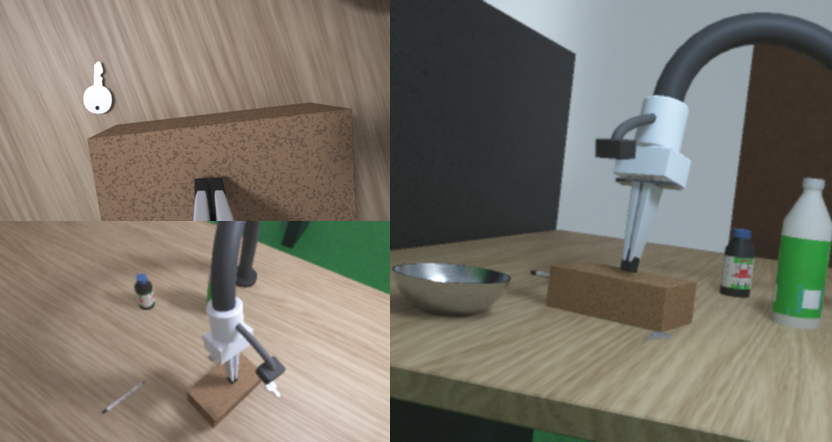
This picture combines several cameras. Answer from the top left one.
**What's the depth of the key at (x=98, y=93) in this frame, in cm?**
19.8 cm

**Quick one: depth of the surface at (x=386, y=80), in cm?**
19.8 cm

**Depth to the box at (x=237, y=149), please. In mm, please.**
149 mm

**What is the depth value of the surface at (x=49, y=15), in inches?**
7.7 in

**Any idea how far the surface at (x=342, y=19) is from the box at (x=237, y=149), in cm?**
14.6 cm

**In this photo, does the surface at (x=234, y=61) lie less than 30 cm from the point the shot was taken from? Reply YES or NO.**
YES

